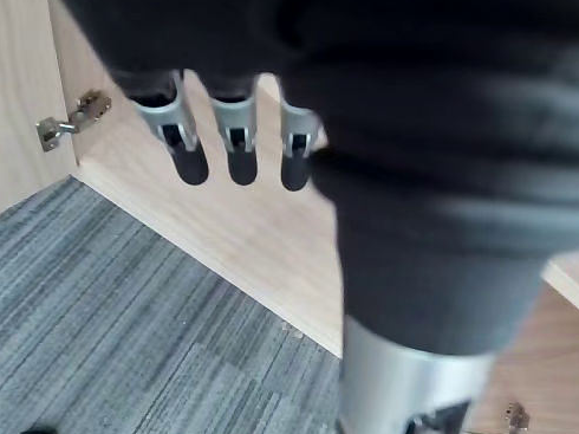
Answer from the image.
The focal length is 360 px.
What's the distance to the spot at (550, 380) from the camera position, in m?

0.530 meters

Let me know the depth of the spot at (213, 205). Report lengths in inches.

22.3 inches

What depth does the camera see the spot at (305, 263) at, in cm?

59.9 centimeters

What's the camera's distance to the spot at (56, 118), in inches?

15.1 inches

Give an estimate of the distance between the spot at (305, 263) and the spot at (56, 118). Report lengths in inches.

15.4 inches

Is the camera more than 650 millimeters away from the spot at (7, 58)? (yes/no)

No

